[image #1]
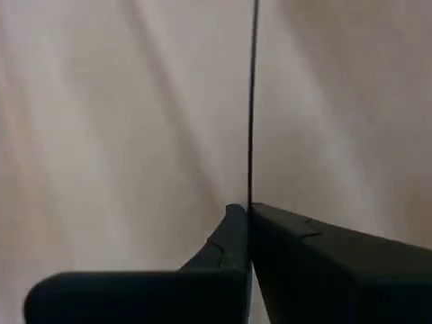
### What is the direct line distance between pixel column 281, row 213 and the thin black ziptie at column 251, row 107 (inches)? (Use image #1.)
1.7 inches

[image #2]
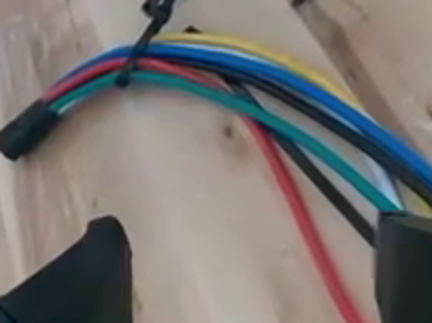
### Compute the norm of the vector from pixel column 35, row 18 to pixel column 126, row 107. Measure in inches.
4.5 inches

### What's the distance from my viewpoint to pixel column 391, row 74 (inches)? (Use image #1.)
3.9 inches

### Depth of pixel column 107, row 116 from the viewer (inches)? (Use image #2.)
13.0 inches

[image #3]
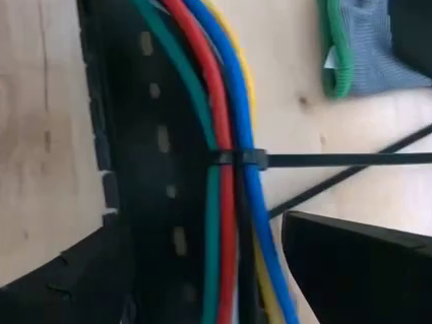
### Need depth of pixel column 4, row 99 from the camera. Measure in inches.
6.2 inches

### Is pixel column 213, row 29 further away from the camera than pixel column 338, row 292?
yes

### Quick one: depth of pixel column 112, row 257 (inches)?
3.0 inches

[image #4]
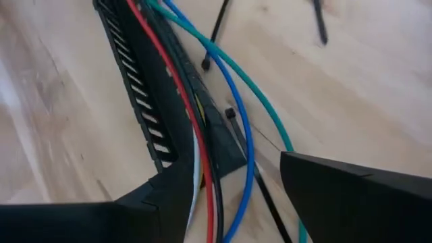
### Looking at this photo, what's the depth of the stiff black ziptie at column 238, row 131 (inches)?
7.0 inches

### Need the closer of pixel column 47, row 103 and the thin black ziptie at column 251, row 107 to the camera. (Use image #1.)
the thin black ziptie at column 251, row 107

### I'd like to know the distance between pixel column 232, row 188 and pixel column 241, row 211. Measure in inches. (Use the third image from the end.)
0.4 inches

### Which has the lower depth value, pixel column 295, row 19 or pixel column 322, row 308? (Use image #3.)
pixel column 322, row 308

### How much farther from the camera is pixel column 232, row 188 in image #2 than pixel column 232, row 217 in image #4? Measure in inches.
4.4 inches

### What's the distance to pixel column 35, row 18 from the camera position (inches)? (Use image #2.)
15.7 inches

